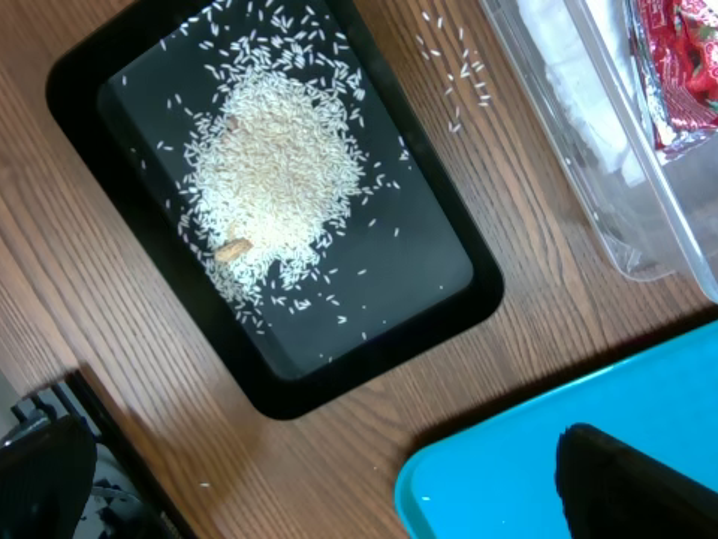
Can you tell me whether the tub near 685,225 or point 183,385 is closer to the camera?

tub near 685,225

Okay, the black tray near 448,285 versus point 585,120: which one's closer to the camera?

point 585,120

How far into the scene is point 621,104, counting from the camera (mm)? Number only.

257

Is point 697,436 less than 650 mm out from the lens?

yep

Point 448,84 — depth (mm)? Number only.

319

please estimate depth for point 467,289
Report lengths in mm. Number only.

351

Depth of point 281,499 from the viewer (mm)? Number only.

394

